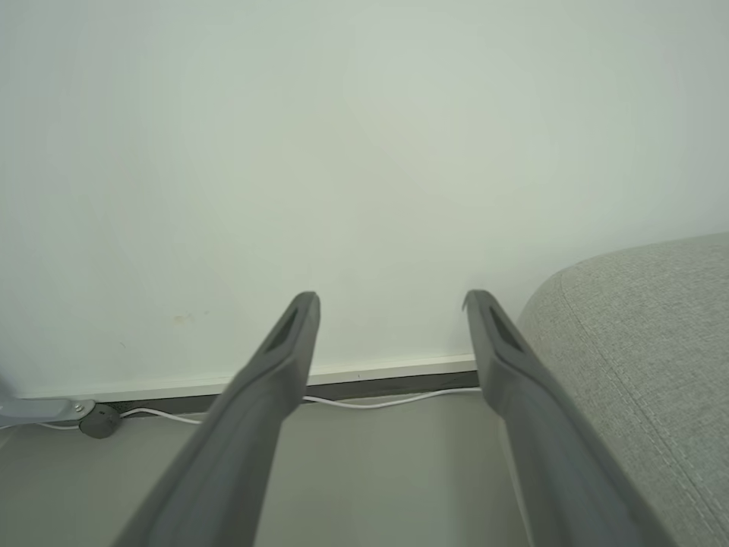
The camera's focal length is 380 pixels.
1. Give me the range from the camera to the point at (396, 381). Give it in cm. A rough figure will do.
57 centimetres
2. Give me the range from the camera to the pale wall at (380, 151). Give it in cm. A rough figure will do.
41 centimetres
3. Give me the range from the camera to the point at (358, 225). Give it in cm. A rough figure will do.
46 centimetres
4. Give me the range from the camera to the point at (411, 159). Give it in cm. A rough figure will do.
41 centimetres
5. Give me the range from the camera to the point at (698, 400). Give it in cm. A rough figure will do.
18 centimetres
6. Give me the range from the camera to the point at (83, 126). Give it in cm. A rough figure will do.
41 centimetres
